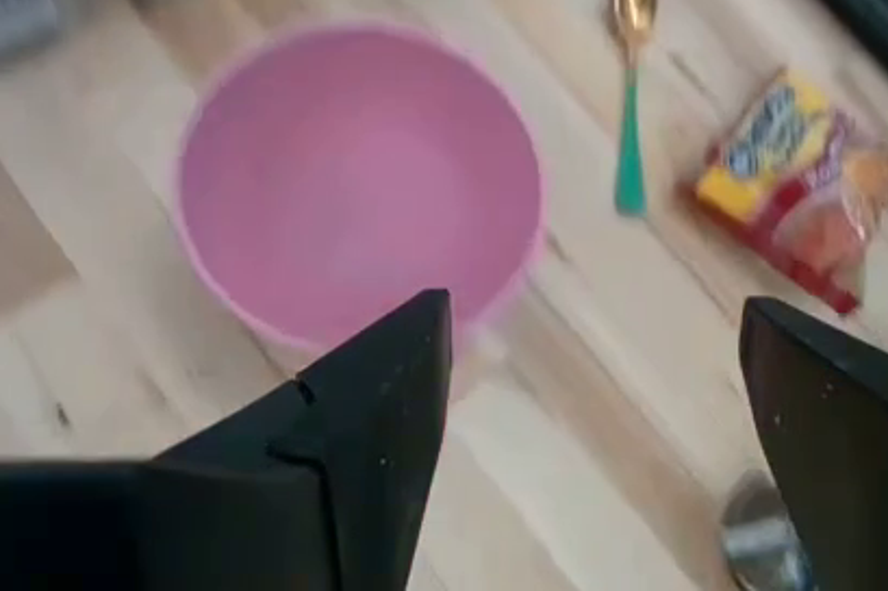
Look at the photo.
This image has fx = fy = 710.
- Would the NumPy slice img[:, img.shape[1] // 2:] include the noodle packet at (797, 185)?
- Yes
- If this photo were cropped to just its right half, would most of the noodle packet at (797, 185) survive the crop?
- Yes
